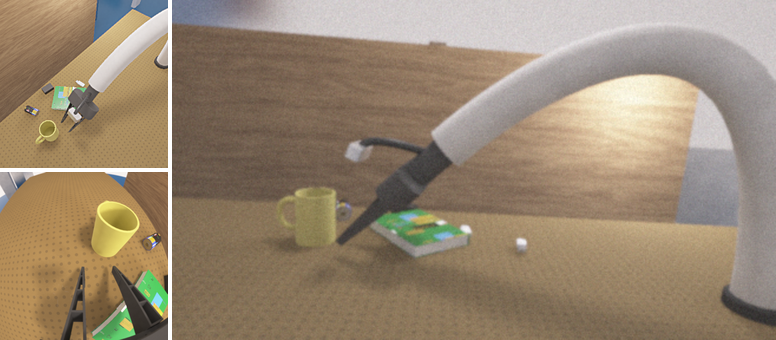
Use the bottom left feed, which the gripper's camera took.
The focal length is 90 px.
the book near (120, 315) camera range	11.7 centimeters
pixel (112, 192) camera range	28.4 centimeters
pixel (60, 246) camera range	18.4 centimeters
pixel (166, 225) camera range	36.4 centimeters
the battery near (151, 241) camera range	16.0 centimeters
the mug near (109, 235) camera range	10.9 centimeters
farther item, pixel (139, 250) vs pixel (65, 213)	pixel (65, 213)
